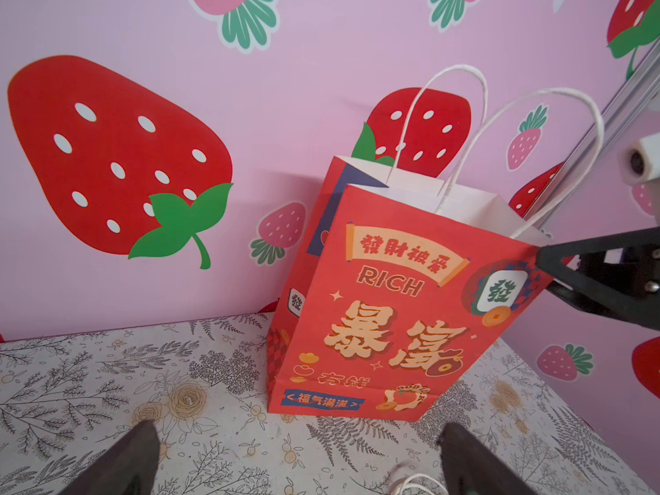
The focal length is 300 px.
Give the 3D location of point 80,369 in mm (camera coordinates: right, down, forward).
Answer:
(-270, 123, 295)

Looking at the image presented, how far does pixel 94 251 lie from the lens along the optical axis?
28.1 cm

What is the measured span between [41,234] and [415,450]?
0.45m

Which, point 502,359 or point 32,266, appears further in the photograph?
point 502,359

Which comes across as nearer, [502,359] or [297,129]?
[297,129]

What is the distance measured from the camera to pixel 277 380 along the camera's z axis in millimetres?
301

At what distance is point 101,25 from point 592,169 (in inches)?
29.19

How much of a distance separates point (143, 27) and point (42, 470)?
13.55 inches

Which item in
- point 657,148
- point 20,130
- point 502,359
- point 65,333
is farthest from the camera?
point 502,359

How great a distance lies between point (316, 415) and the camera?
348mm

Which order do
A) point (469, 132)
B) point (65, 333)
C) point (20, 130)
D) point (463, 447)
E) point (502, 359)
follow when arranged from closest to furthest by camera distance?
point (463, 447), point (20, 130), point (65, 333), point (469, 132), point (502, 359)

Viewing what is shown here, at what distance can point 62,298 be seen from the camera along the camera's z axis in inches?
11.38

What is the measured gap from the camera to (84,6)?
19.4 cm

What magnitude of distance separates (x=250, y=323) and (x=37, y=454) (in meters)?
0.24

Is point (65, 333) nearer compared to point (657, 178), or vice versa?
point (657, 178)

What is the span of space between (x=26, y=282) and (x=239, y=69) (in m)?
0.28

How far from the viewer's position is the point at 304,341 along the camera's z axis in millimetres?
272

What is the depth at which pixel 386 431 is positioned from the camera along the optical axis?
0.37 metres

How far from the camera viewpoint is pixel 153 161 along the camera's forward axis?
26.3cm

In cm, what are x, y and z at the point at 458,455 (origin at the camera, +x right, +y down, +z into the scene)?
(3.8, 5.9, 9.0)

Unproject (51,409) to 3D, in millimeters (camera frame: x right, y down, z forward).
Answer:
(-269, 146, 260)

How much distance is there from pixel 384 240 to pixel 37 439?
344 millimetres

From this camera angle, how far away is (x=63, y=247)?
26.5cm
